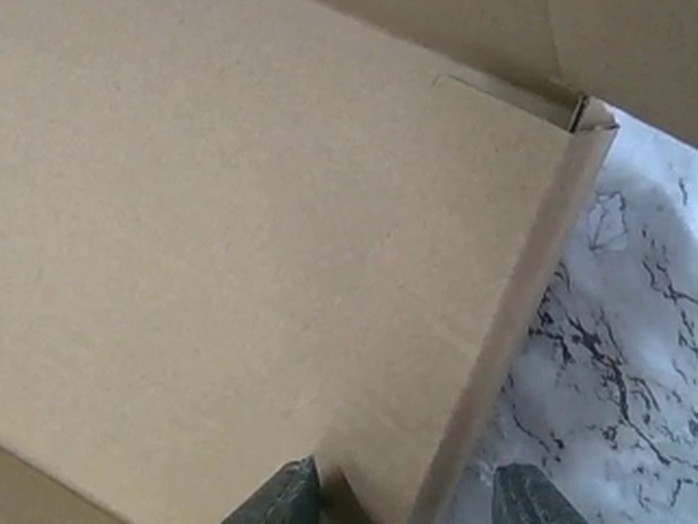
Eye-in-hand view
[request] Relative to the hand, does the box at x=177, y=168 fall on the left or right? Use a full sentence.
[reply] The side of the gripper that the box is on is the left.
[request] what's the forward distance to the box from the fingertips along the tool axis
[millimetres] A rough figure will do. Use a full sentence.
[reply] Along the gripper's pointing direction, the box lies ahead of the fingertips by 56 mm.
